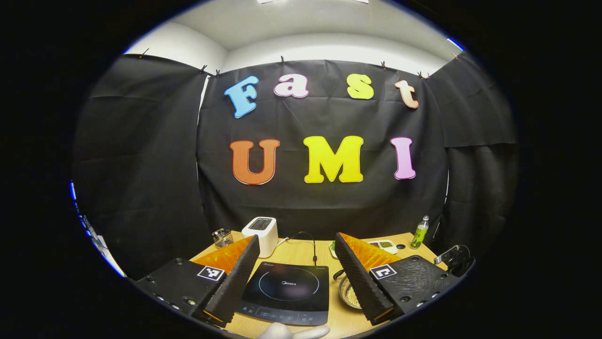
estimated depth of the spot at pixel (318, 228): 79.2 centimetres
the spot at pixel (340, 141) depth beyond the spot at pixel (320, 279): 41.0 centimetres
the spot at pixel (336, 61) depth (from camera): 75.5 centimetres
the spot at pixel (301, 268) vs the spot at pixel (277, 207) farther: the spot at pixel (277, 207)
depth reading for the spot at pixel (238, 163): 81.7 centimetres
